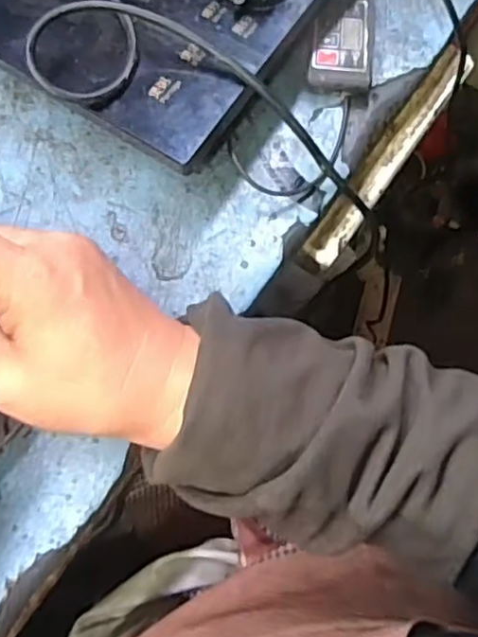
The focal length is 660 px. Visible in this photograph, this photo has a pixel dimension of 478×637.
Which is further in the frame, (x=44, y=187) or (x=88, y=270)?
(x=44, y=187)

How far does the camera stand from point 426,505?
342mm

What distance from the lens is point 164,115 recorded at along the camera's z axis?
1.283 ft

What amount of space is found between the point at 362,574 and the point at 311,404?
0.596ft

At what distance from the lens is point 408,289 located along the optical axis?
1280 millimetres

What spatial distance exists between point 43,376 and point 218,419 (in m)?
0.080

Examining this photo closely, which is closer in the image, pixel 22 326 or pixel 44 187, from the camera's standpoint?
pixel 22 326

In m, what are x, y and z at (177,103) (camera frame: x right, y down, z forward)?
(-0.039, -0.134, 0.393)

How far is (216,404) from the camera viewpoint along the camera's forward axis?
1.051 ft

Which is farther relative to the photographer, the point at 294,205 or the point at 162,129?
the point at 294,205

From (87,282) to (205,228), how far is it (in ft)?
0.475

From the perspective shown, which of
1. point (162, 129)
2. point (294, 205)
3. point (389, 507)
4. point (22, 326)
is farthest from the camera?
point (294, 205)

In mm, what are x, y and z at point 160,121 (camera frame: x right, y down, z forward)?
(-48, -121, 390)

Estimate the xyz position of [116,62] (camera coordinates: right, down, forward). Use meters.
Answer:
(-0.079, -0.164, 0.403)

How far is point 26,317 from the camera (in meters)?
0.297

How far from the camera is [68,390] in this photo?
31.5cm

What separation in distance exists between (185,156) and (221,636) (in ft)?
0.879

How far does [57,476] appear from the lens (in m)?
0.403

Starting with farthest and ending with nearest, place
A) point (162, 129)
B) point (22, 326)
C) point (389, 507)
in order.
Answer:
1. point (162, 129)
2. point (389, 507)
3. point (22, 326)

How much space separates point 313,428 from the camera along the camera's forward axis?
1.093 feet

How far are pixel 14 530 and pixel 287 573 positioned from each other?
172 mm

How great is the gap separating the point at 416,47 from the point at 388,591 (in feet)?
1.189

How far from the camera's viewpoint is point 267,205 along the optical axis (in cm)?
43.8
